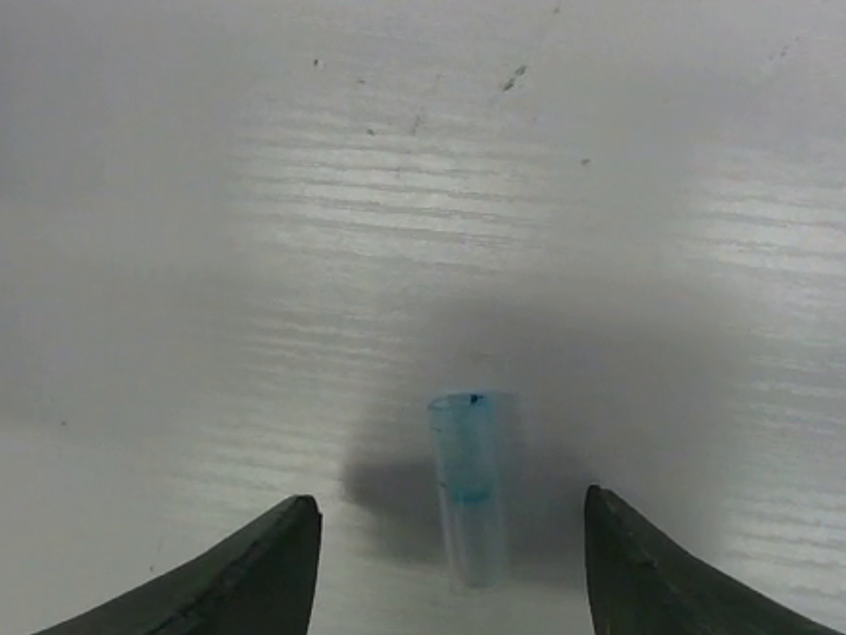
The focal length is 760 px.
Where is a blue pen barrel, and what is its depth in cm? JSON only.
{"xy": [466, 439], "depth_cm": 15.4}
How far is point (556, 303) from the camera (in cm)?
14.4
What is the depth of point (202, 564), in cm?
10.4
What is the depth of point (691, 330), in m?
0.141
